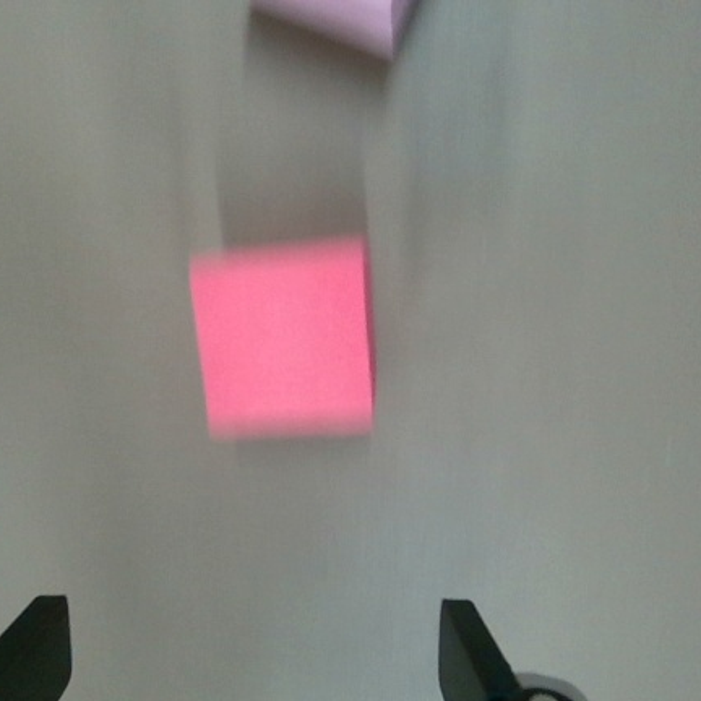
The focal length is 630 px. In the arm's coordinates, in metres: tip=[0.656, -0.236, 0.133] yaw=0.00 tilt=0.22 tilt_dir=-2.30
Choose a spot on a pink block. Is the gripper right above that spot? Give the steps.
Pink block: at (279, 309)
Where the gripper would land: (314, 455)
Offset right in the picture ≈ -0.005 m
Offset up in the picture ≈ 0.076 m
Picture right, in the arm's axes = (cos(yaw), sin(yaw)) = (cos(0.00), sin(0.00)) = (1.000, 0.000)
Picture up, in the arm's axes = (-sin(yaw), cos(yaw)) = (0.000, 1.000)
Move = offset right × picture right + offset up × picture up = -0.005 × (1.000, 0.000) + 0.076 × (0.000, 1.000) = (-0.005, 0.076) m
New position = tip + move = (0.656, -0.236) + (-0.005, 0.076) = (0.651, -0.160) m
Length of the move = √((-0.005)² + 0.076²) = 0.076 m
Lined up (within 0.02 m)? 0.076 ≥ 0.02, so no
